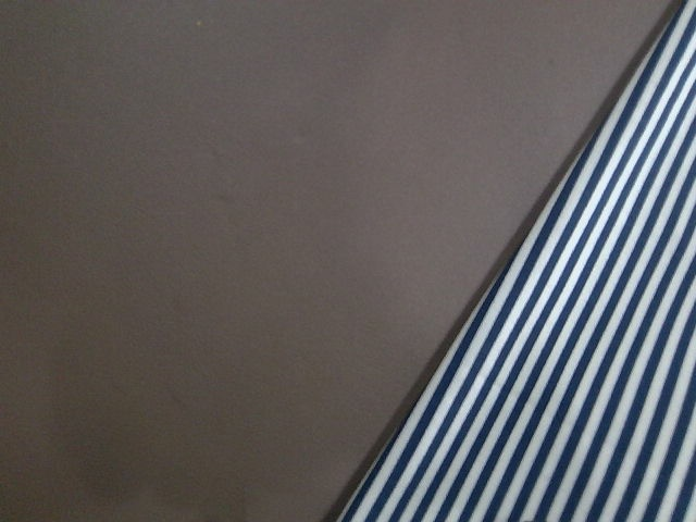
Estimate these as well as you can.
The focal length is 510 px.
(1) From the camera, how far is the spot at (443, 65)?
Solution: The spot at (443, 65) appears at a camera distance of 17.7 centimetres.
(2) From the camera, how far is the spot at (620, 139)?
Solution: The spot at (620, 139) appears at a camera distance of 17.2 centimetres.
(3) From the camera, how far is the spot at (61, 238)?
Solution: The spot at (61, 238) appears at a camera distance of 16.7 centimetres.
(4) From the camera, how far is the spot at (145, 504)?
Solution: The spot at (145, 504) appears at a camera distance of 15.5 centimetres.
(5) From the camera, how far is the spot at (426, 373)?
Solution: The spot at (426, 373) appears at a camera distance of 16.1 centimetres.
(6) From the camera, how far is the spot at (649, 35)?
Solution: The spot at (649, 35) appears at a camera distance of 17.8 centimetres.
